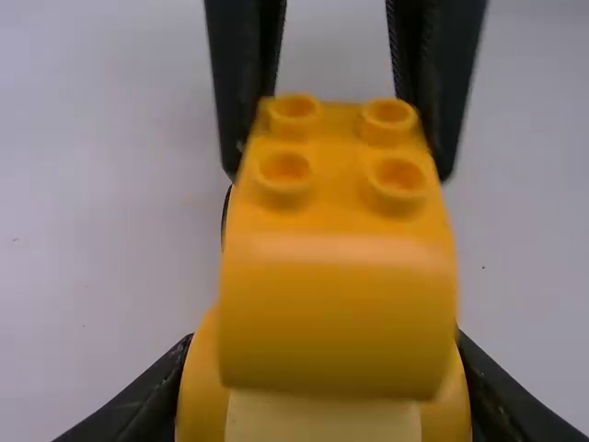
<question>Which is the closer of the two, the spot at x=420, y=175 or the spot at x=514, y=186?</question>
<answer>The spot at x=420, y=175, it seems.</answer>
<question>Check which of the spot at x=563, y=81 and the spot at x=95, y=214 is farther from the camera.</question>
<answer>I think the spot at x=563, y=81.</answer>
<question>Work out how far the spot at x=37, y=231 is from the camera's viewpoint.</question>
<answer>The depth is 13 centimeters.</answer>
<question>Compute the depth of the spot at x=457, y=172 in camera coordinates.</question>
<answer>Close to 15 centimeters.</answer>
